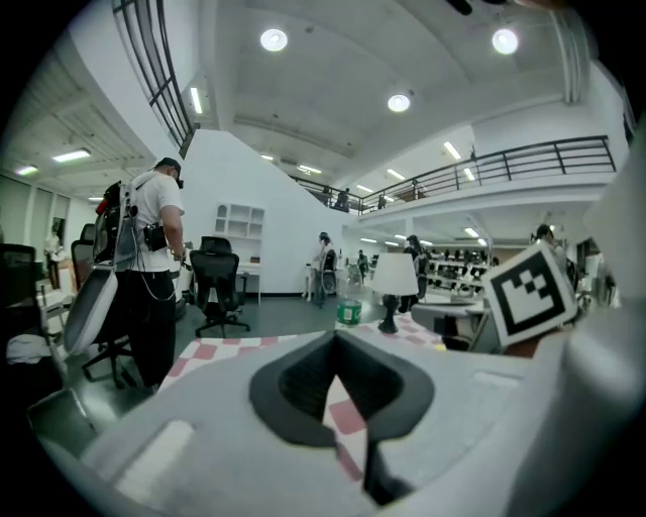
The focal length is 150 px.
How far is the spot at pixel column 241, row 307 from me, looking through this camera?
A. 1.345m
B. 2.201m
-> B.
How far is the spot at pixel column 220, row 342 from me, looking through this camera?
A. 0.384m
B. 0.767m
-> A.
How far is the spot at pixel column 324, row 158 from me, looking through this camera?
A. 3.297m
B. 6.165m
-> B.
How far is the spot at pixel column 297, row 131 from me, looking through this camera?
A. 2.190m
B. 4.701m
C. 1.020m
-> B.
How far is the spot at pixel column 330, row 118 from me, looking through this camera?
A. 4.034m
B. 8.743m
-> A.
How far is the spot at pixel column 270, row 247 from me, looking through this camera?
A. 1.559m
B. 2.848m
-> B.
